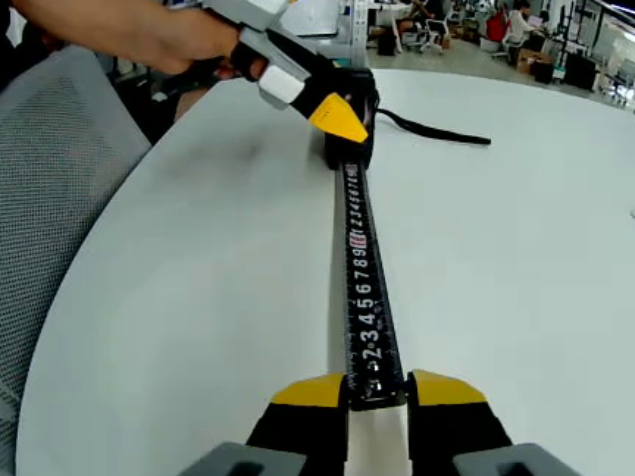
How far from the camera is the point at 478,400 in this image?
0.074 m

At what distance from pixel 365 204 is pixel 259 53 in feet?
0.479

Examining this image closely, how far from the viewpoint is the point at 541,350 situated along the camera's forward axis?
14.2 centimetres

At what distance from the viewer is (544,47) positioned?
302.7cm

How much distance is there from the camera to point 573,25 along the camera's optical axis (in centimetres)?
290.8

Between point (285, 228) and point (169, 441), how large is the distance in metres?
0.169

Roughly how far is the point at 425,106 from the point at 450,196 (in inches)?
8.41

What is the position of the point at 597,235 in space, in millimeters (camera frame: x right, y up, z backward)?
(250, -1, -197)

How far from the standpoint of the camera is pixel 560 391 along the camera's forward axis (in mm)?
121

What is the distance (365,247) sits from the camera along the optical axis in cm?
18.5

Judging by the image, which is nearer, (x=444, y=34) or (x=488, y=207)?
(x=488, y=207)

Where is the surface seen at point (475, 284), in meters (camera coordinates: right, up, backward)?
(0.102, -0.032, -0.183)

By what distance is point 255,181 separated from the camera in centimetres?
28.4

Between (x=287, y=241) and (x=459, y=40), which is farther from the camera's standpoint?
(x=459, y=40)

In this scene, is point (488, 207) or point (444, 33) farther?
point (444, 33)

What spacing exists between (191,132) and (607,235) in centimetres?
50.1

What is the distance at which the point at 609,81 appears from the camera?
288.2cm
